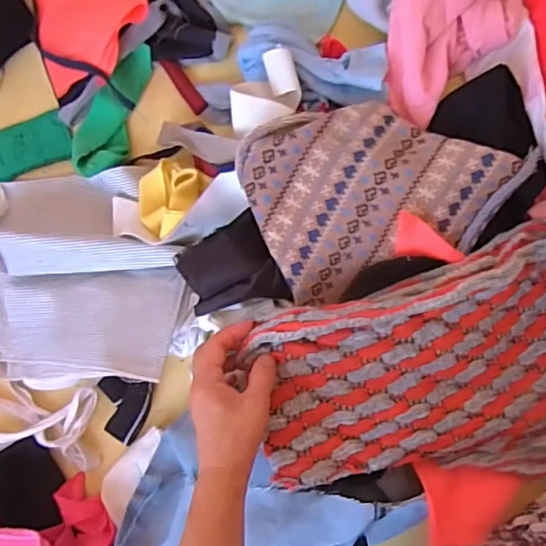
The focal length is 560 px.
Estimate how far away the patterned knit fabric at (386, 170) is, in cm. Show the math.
Endpoints: (270, 254), (538, 151)
Actual size ≈ 25.1 cm
Size in the image = √((538 - 270)² + (254 - 151)²) = 287 px
Depth = focal length · actual size / size in the image = 560 · 25.1 / 287 = 49.0 cm
